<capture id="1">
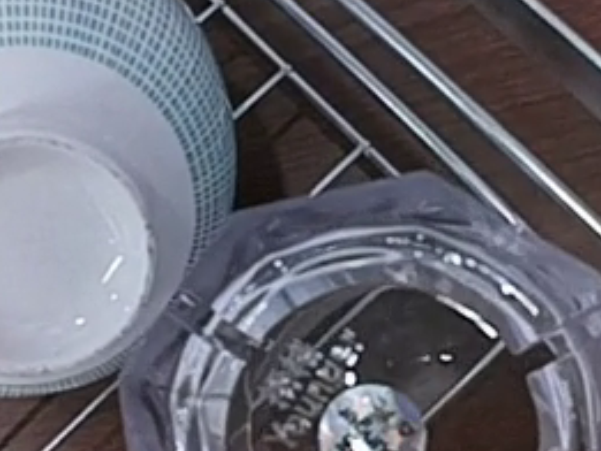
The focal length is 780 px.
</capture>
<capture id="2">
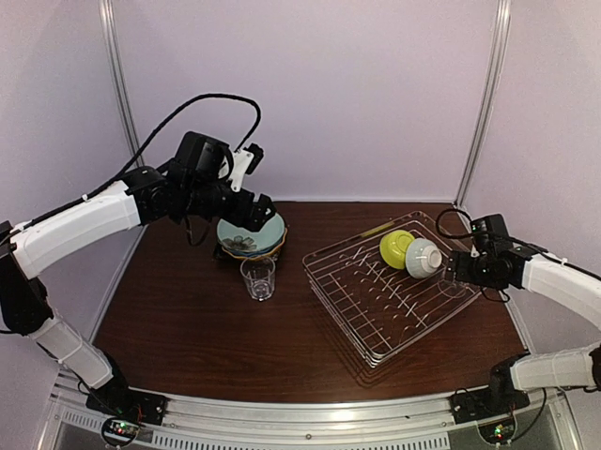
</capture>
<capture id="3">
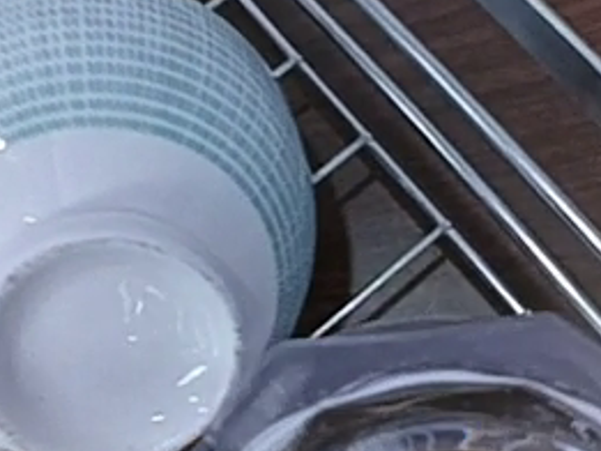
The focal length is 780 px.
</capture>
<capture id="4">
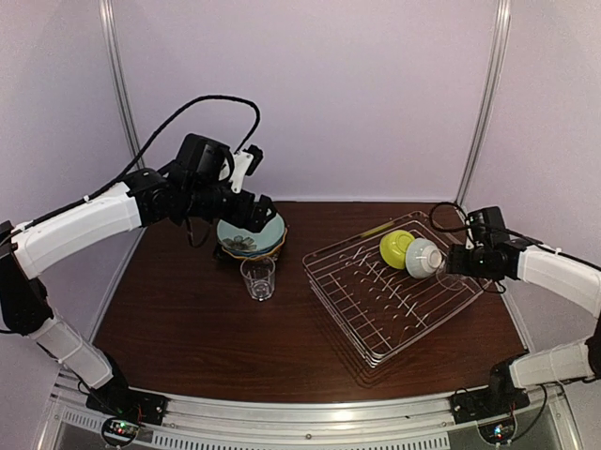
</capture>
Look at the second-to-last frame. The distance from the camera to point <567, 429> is 8.6 cm.
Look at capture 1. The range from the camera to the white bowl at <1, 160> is 12.7 cm.
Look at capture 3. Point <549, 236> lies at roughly 20.6 cm from the camera.
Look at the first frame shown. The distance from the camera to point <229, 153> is 17.2 cm.
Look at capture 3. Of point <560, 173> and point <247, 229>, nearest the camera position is point <247, 229>.
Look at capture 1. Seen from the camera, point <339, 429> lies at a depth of 9.4 cm.
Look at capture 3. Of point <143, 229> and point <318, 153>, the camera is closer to point <143, 229>.
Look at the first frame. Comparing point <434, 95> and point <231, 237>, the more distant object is point <434, 95>.
